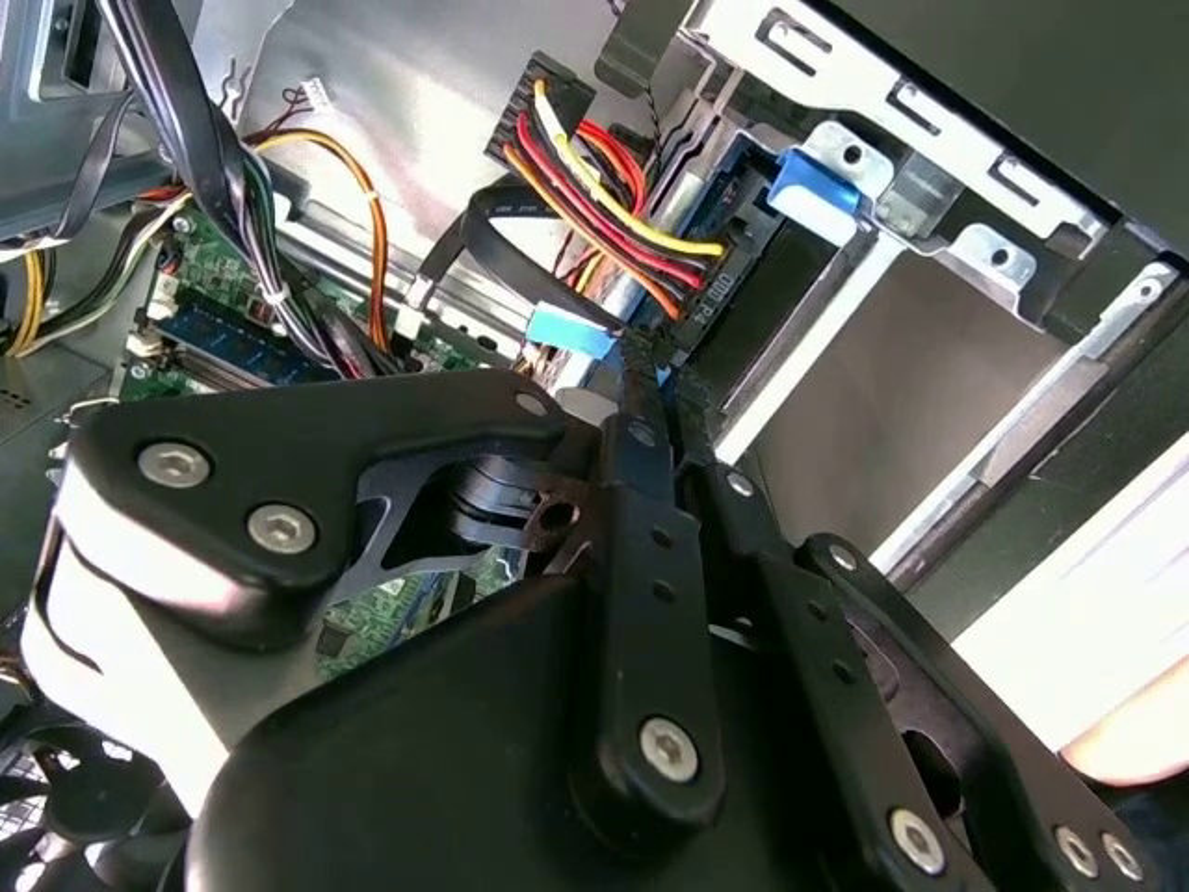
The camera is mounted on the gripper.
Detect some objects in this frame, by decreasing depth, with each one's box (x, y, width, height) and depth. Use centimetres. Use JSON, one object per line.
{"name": "green circuit board", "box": [119, 212, 399, 468], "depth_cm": 38.4}
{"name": "black cooling fan", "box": [0, 714, 189, 178], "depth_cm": 30.0}
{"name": "black cable bundle", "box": [39, 210, 121, 128], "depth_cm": 29.6}
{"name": "black ribbon cable", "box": [48, 93, 86, 149], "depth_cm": 20.2}
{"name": "black cable bundle", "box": [98, 0, 153, 260], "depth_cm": 18.1}
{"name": "black ribbon cable", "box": [461, 184, 163, 149], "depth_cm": 16.7}
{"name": "metal drive bracket", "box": [905, 223, 135, 106], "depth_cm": 14.1}
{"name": "metal drive bracket", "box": [871, 262, 309, 310], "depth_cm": 13.1}
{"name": "metal drive bracket", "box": [686, 0, 421, 256], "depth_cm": 11.5}

